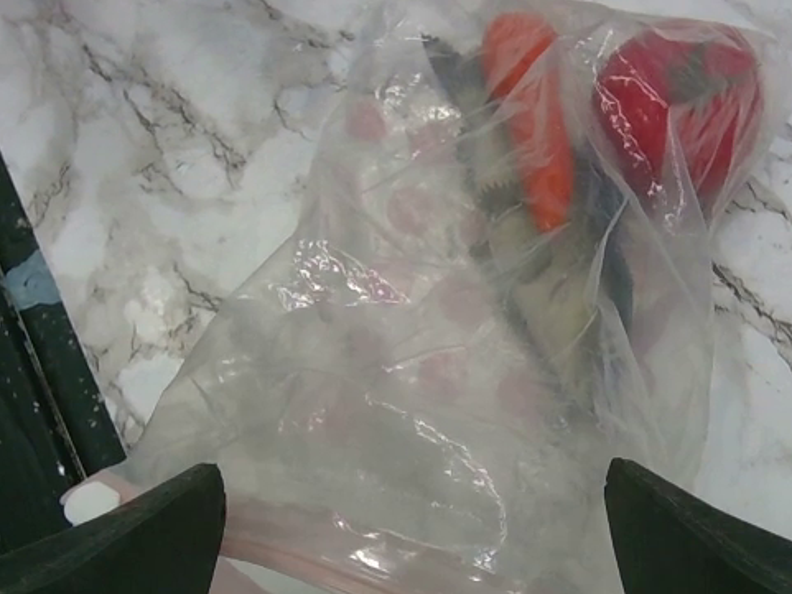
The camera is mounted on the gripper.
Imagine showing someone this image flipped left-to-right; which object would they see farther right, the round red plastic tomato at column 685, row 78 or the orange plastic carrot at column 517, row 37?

The orange plastic carrot

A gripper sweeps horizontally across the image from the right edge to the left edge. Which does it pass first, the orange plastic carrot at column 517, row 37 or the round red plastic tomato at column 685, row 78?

The round red plastic tomato

